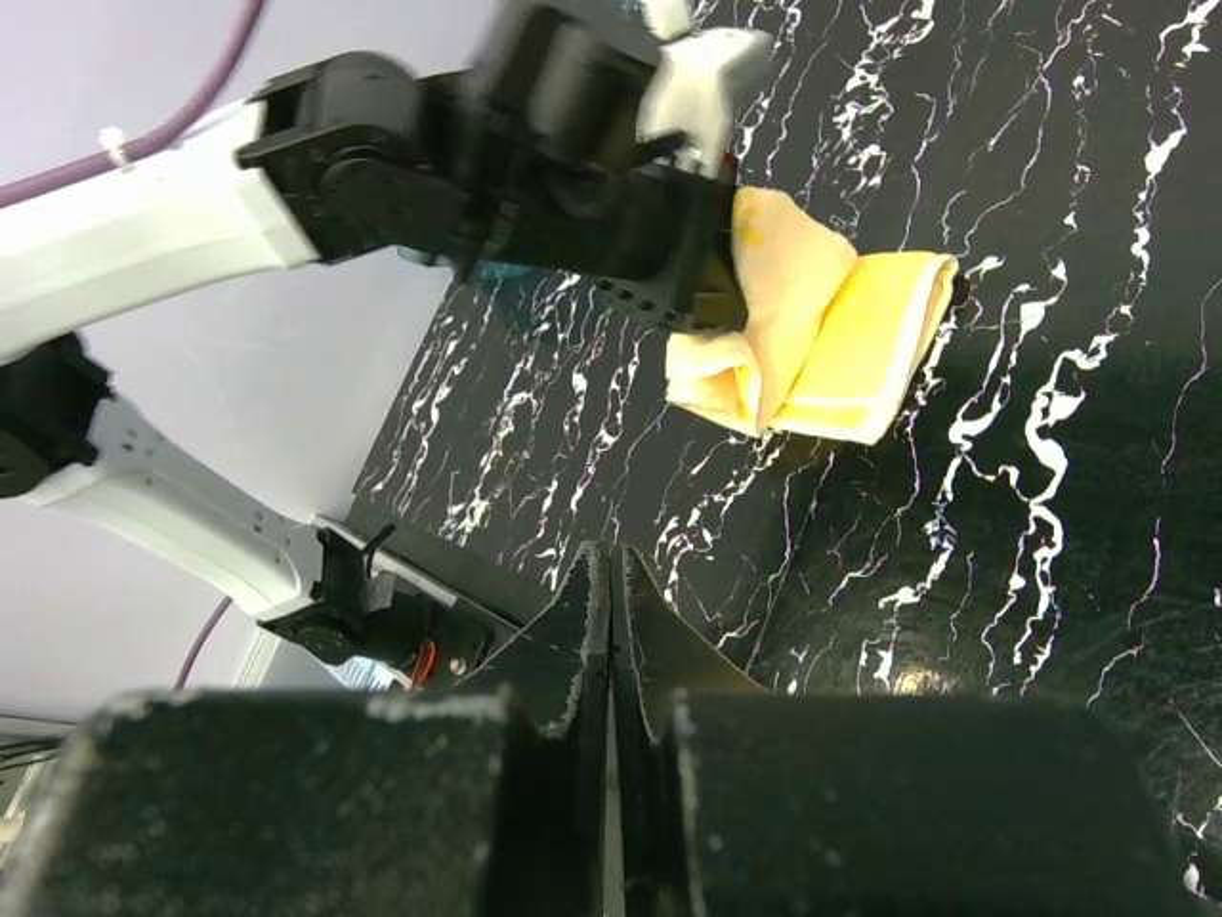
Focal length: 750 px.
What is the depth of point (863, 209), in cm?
53.2
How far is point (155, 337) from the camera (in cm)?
76.4
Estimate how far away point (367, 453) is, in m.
0.933
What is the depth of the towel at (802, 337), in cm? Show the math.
Physical span: about 13.7 cm
Edge pixels: (767, 430), (841, 236)
Span in the image = sqrt((841 - 767)^2 + (430 - 236)^2) = 208 px
Distance = focal length * physical span / span in the image = 750 * 13.7 / 208 = 49.4 cm
